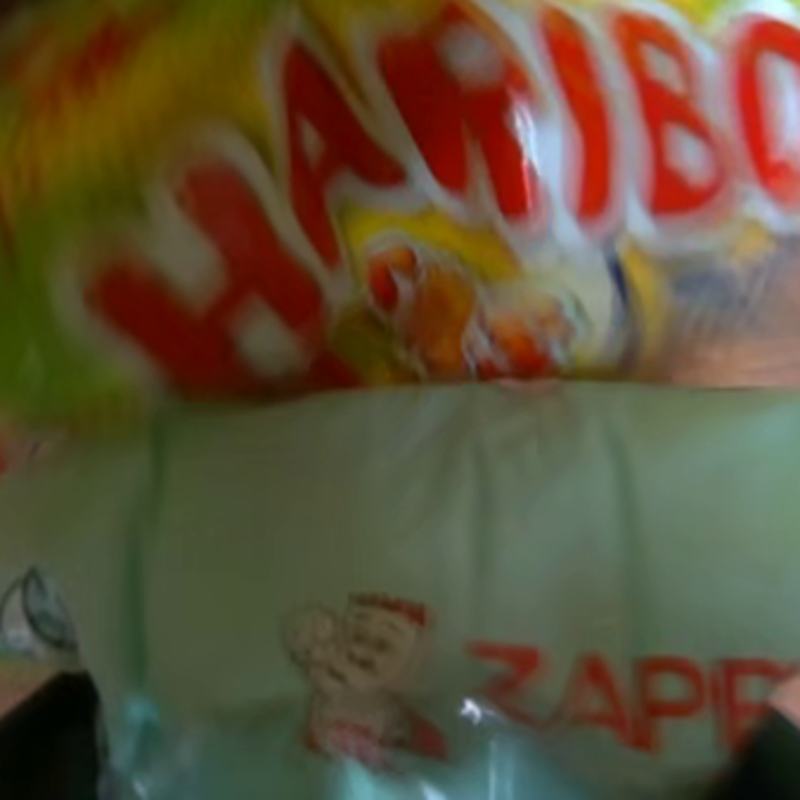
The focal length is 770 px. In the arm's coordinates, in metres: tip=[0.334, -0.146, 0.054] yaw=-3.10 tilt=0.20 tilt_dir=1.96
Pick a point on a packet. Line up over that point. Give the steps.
Packet: at (450, 588)
Spot straight below the gripper: (361, 346)
Error right in the image ≈ 0.007 m
Error up in the image ≈ 0.021 m (measured parallel to the ground, though from here the point appears below the landing spot)
Image right, in the arm's axes = (cos(yaw), sin(yaw)) = (cos(-3.10), sin(-3.10)) = (-0.999, -0.042)
Image up, in the arm's axes = (-sin(yaw), cos(yaw)) = (0.042, -0.999)
Move = error right × image right + error up × image up = 0.007 × (-0.999, -0.042) + 0.021 × (0.042, -0.999) = (-0.006, -0.021) m
New position = tip + move = (0.334, -0.146) + (-0.006, -0.021) = (0.328, -0.167) m
Length of the move = √((-0.006)² + (-0.021)²) = 0.022 m
Lined up before the move (within 0.02 m)? 0.022 ≥ 0.02, so no
